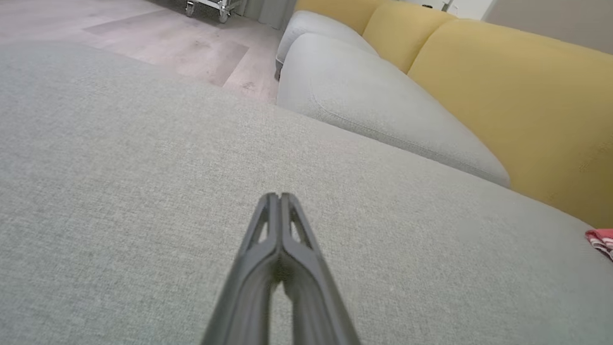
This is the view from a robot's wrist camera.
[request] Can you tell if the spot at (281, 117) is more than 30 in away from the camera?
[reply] No.
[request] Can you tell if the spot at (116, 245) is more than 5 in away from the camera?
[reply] Yes.
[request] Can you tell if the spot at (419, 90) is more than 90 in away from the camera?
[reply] No.
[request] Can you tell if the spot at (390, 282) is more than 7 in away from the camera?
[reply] Yes.
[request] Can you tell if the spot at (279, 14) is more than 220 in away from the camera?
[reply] No.
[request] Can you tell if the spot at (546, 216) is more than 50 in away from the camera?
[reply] No.
